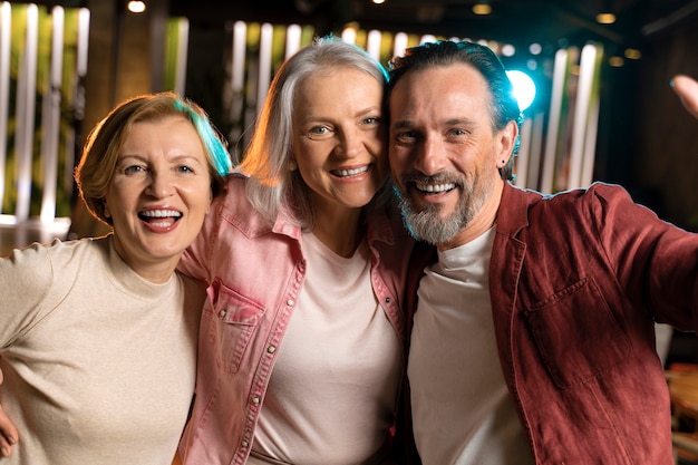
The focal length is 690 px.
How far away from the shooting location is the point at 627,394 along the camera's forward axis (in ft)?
4.83

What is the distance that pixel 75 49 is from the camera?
9.96 m

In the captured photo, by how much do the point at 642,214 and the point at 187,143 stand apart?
1.05m

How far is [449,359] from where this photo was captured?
168 cm

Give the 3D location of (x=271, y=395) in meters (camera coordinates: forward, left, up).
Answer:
(1.84, 0.21, -0.44)

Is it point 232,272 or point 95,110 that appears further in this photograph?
point 95,110

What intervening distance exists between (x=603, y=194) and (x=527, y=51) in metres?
8.43

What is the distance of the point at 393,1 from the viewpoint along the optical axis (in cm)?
706

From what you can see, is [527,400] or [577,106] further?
[577,106]

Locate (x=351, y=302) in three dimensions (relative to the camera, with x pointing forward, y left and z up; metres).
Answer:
(1.88, -0.01, -0.19)

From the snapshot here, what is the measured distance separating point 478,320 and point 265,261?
61 centimetres

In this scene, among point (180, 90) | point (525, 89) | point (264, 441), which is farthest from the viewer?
point (180, 90)

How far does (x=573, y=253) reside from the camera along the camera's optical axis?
153 cm

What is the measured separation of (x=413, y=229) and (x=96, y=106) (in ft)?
21.9

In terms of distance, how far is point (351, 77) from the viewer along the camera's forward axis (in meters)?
1.84

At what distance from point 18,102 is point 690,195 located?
920 cm

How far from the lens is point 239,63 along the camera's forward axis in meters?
10.0

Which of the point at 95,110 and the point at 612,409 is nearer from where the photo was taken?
the point at 612,409

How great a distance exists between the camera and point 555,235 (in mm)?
1576

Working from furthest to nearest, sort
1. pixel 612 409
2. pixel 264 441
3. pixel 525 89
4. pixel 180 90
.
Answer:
1. pixel 180 90
2. pixel 525 89
3. pixel 264 441
4. pixel 612 409

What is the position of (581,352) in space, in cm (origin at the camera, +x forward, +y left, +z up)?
(150, -51, -26)

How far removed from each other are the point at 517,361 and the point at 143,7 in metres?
6.18

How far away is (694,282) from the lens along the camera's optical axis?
132 cm
